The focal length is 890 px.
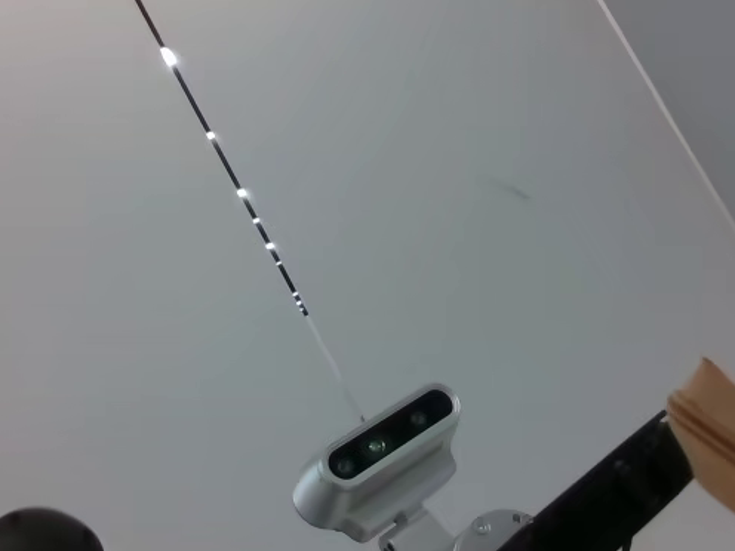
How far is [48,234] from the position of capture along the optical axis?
2.834ft

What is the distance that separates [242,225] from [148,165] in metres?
0.108

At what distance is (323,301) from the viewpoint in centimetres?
86.9

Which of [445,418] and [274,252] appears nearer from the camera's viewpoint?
[445,418]

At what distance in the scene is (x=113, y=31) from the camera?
89.6 centimetres

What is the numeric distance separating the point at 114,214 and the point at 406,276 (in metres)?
0.288

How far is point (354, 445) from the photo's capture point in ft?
1.461

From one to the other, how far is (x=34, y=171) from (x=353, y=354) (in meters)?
0.353

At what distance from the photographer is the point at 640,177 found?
901mm

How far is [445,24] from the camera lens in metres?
0.915

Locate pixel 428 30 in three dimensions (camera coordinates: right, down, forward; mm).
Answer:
(63, -250, 913)

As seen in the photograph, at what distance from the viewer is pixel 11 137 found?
0.875 metres

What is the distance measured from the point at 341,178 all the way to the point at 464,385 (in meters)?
0.237

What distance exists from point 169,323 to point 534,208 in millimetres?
373

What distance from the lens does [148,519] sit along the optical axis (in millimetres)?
830

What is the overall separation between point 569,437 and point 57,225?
53.0 centimetres

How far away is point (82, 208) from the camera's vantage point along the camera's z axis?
2.853 feet

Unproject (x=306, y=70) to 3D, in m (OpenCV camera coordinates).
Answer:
(-0.062, -0.206, 0.901)

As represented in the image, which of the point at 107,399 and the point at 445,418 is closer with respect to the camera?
the point at 445,418

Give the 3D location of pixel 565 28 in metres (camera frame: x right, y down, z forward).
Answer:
(0.203, -0.253, 0.920)
